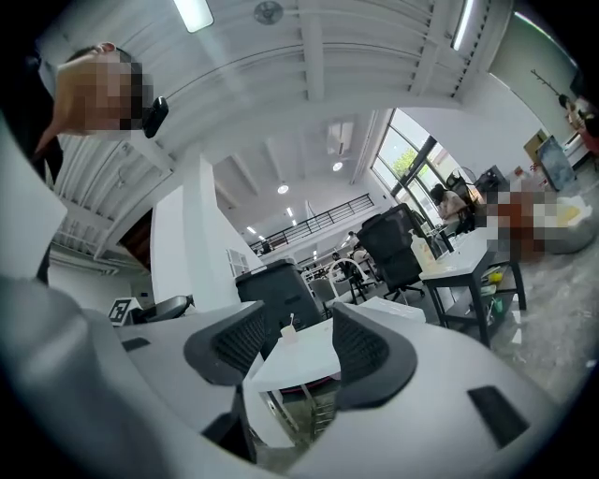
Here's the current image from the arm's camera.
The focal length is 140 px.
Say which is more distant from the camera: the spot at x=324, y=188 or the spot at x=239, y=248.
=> the spot at x=324, y=188
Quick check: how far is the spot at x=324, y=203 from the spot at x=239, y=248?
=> 15.6 ft
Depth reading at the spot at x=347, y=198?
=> 21.5 ft
